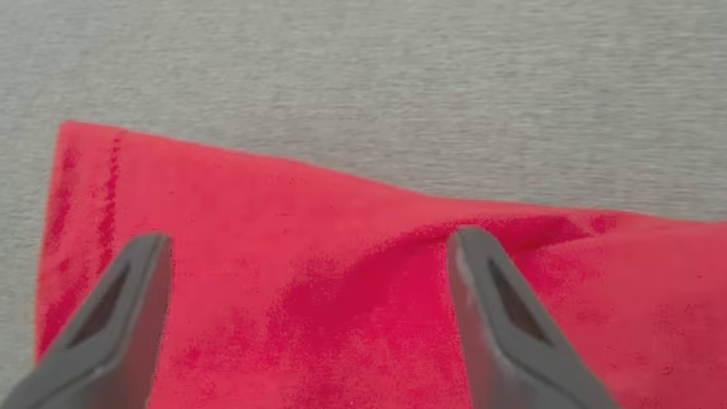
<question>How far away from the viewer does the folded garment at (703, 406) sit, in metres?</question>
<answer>~0.148 metres</answer>
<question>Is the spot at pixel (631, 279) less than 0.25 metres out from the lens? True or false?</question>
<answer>true</answer>
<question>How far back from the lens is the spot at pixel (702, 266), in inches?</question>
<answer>~6.5 inches</answer>
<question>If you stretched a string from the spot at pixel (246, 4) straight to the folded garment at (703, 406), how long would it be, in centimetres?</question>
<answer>~21.9 centimetres</answer>
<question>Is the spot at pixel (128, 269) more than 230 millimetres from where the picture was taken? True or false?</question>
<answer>false</answer>
